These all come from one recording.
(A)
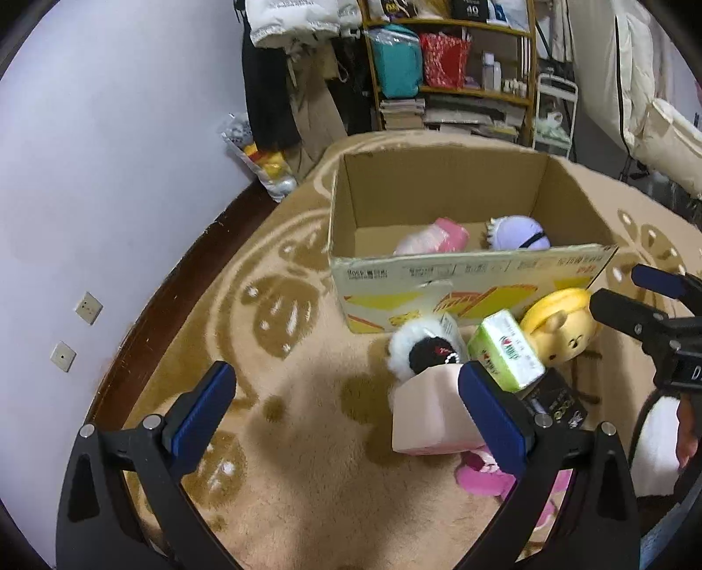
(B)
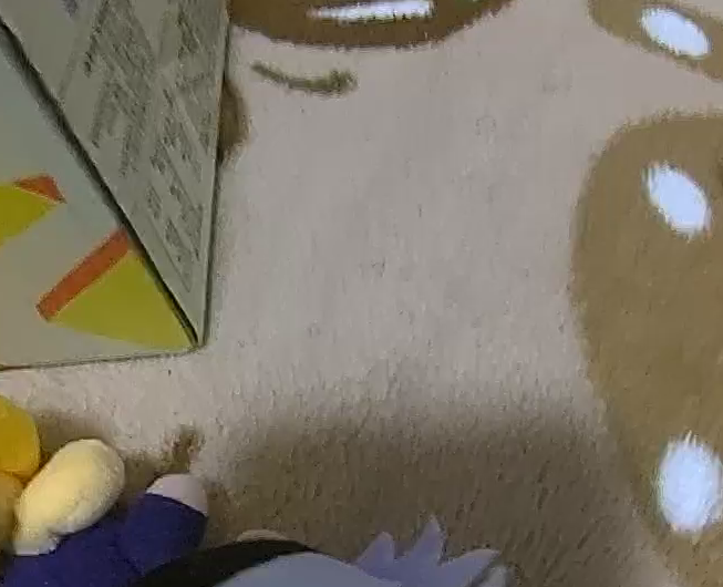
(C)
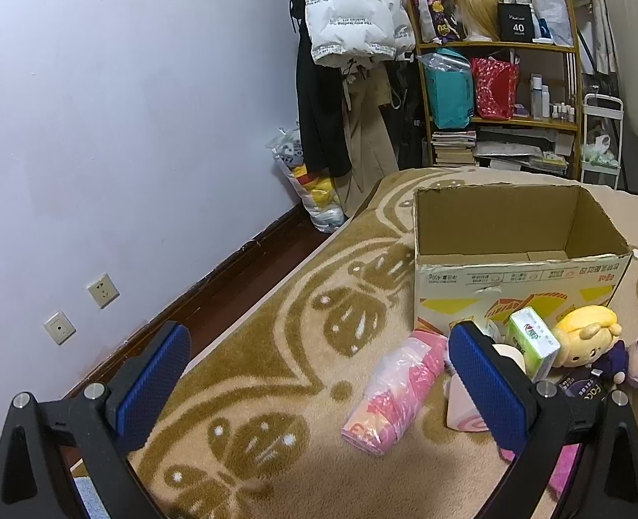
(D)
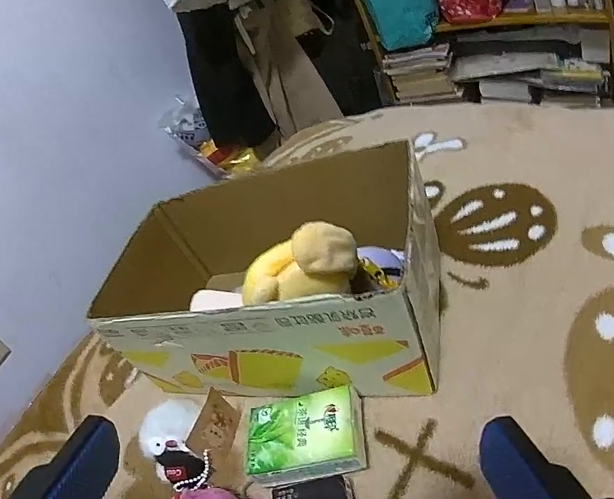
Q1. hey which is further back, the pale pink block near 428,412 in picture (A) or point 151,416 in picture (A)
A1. pale pink block near 428,412 in picture (A)

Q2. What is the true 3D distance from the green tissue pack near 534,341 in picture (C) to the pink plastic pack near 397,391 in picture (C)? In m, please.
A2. 0.126

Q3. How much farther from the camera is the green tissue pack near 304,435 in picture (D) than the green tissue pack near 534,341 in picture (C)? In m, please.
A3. 0.050

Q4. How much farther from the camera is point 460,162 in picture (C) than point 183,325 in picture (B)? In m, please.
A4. 1.025

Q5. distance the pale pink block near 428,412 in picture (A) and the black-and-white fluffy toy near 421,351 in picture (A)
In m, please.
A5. 0.060

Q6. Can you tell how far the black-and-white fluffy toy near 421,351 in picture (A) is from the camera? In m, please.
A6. 0.194

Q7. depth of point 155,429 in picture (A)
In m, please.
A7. 0.057

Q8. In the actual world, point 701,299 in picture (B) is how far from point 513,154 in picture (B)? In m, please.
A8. 0.064

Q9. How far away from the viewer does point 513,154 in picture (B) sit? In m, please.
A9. 0.187

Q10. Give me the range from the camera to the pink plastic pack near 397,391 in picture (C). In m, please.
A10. 0.250

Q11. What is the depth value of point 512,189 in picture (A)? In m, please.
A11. 0.264

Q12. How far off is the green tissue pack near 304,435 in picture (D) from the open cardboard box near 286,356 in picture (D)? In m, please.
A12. 0.051

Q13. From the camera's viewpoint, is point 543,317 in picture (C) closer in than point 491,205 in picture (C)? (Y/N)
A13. Y

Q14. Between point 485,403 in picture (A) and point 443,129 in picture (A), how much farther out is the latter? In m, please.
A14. 0.925

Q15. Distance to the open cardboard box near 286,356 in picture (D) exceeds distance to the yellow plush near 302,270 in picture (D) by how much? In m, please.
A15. 0.038

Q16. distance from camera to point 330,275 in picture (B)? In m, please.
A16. 0.170

